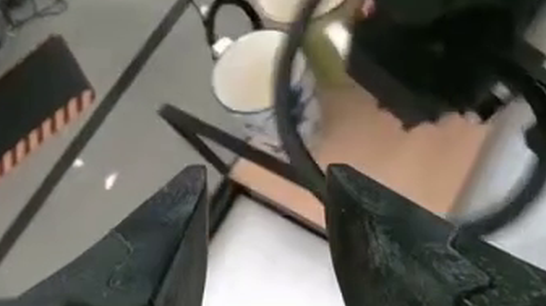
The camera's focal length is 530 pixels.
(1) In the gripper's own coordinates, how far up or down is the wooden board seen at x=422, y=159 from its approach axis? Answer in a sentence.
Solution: You'd move 15.0 cm down.
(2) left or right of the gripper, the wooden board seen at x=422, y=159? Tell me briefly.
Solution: Right, I think.
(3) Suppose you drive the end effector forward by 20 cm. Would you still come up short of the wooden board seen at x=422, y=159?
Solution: Yes.
